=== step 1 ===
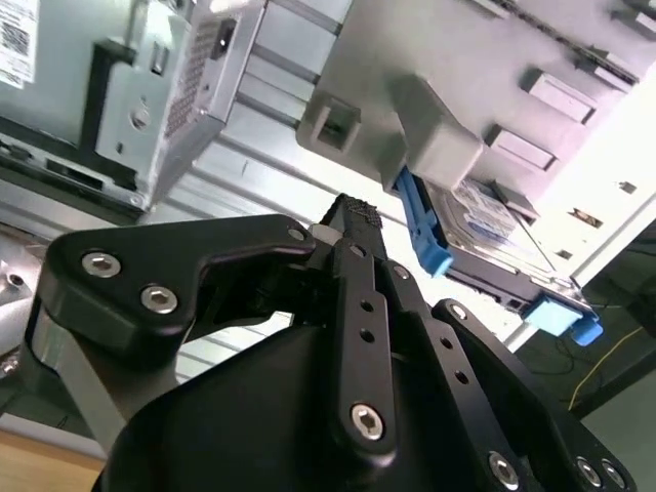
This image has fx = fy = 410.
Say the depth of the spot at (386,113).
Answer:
32.7 cm.
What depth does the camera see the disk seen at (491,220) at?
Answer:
27.7 cm.
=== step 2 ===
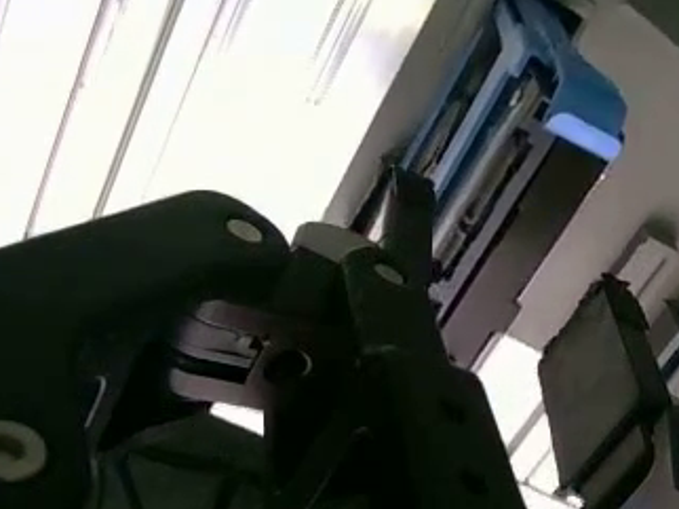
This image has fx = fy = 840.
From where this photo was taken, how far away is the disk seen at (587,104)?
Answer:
16.9 cm.
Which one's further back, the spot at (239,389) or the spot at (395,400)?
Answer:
The spot at (239,389).
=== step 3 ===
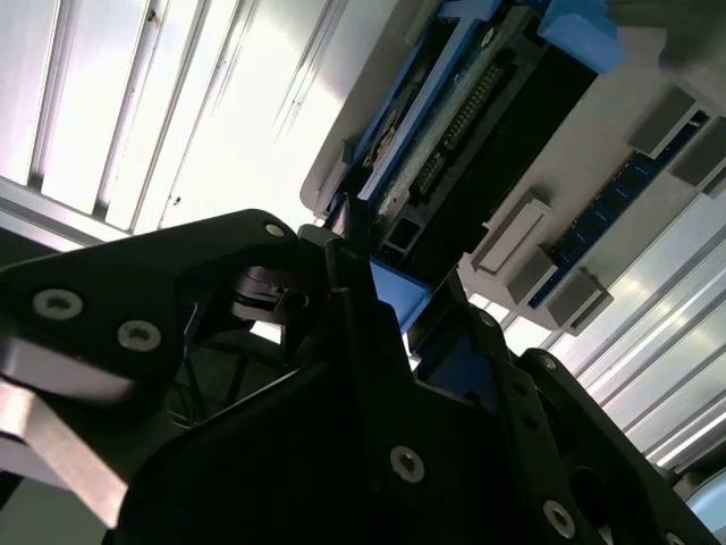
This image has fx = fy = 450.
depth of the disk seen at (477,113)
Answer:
10.9 cm.
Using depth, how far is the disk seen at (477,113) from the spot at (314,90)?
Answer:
16.3 cm.
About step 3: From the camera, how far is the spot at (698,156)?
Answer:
24.9 cm.
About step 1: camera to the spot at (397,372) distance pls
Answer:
8.8 cm.
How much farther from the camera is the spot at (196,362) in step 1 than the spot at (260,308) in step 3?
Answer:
39.7 cm.
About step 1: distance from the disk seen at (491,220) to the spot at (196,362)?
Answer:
39.0 cm.
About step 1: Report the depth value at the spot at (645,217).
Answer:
37.3 cm.
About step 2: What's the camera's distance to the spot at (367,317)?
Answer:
10.3 cm.
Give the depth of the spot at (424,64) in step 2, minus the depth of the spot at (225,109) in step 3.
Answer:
7.3 cm.
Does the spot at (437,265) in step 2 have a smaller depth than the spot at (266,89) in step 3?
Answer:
Yes.
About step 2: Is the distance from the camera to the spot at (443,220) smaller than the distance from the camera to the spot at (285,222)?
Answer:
Yes.
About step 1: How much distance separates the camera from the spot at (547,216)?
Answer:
37.8 cm.
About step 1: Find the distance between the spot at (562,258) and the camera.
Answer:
40.3 cm.
